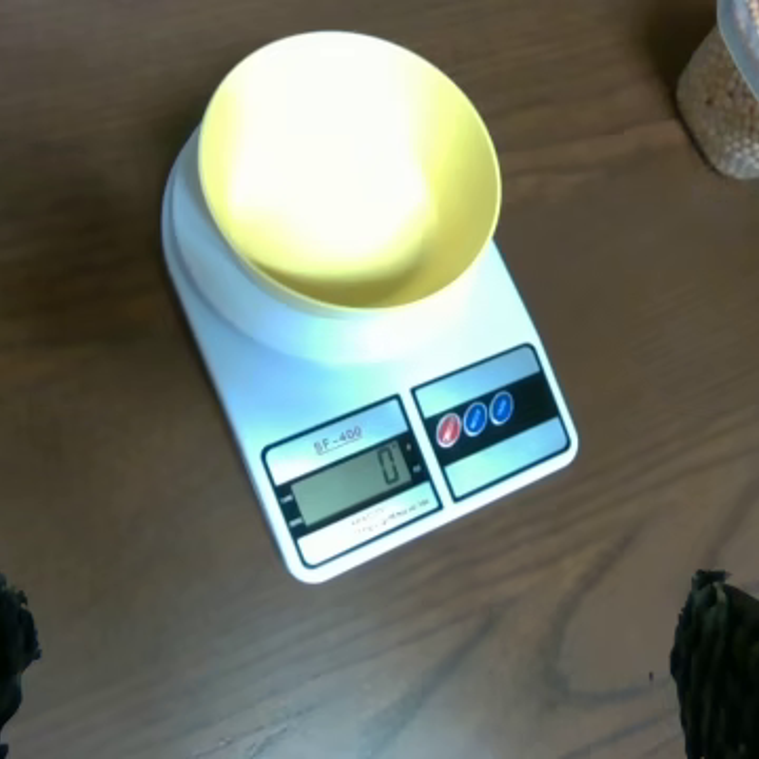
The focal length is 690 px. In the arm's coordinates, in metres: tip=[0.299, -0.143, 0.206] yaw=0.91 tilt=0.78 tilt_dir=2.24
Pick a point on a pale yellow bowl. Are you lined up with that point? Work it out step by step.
Pale yellow bowl: pixel (346, 150)
Going straight down, the gripper lands at: (243, 599)
Error right in the image ≈ 0.032 m
Error up in the image ≈ 0.191 m
Image right, in the arm's axes = (cos(yaw), sin(yaw)) = (cos(0.91), sin(0.91)) = (0.614, 0.790)
Image up, in the arm's axes = (-sin(yaw), cos(yaw)) = (-0.790, 0.614)
Move = error right · image right + error up · image up = 0.032 · (0.614, 0.790) + 0.191 · (-0.790, 0.614) = (-0.131, 0.143) m
Goal = tip + move = (0.299, -0.143) + (-0.131, 0.143) = (0.168, 0.000) m
Length of the move = √((-0.131)² + 0.143²) = 0.194 m
Lined up (within 0.02 m)? 0.194 ≥ 0.02, so no
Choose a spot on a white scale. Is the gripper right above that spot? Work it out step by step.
White scale: pixel (399, 414)
Going straight down, the gripper lands at: (243, 599)
Error right in the image ≈ 0.063 m
Error up in the image ≈ 0.079 m
Image right, in the arm's axes = (cos(yaw), sin(yaw)) = (cos(0.91), sin(0.91)) = (0.614, 0.790)
Image up, in the arm's axes = (-sin(yaw), cos(yaw)) = (-0.790, 0.614)
Move = error right · image right + error up · image up = 0.063 · (0.614, 0.790) + 0.079 · (-0.790, 0.614) = (-0.024, 0.098) m
Goal = tip + move = (0.299, -0.143) + (-0.024, 0.098) = (0.275, -0.045) m
Length of the move = √((-0.024)² + 0.098²) = 0.101 m
Lined up (within 0.02 m)? 0.101 ≥ 0.02, so no
